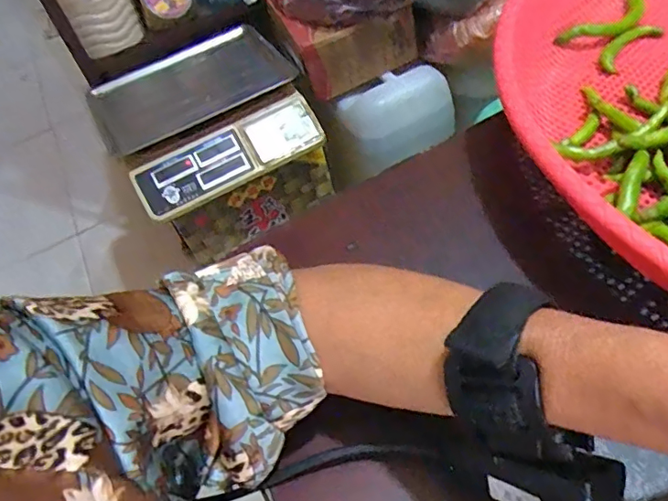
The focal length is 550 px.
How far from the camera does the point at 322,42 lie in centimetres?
95.3

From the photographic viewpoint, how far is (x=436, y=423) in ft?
0.886

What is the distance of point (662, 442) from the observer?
0.553ft

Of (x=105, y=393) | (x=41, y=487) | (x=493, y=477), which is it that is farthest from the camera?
(x=493, y=477)

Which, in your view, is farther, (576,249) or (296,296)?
(576,249)

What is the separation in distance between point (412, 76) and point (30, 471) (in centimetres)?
94.8

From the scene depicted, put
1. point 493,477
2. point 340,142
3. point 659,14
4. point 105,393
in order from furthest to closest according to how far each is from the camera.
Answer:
1. point 340,142
2. point 659,14
3. point 493,477
4. point 105,393

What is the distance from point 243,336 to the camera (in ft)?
0.780

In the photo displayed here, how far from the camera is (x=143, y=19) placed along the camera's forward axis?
1053 millimetres

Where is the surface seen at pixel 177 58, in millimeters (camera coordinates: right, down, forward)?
(-293, -360, 1020)

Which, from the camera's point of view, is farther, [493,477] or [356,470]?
[356,470]

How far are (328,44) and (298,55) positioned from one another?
67mm

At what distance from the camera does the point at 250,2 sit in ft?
3.422

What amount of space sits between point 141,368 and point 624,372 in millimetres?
171

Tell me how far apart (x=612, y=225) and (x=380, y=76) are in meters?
0.826

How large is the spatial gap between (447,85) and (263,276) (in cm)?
85.5

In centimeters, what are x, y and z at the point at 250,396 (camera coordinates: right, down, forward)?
(-3.6, 6.3, 23.7)

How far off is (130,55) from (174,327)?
102.0 cm

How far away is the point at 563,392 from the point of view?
0.183 meters

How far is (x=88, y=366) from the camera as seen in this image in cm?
20.0

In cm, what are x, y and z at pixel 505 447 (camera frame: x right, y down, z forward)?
(7.0, 8.1, 22.4)

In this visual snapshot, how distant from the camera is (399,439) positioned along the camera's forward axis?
0.904 ft

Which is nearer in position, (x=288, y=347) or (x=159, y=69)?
(x=288, y=347)
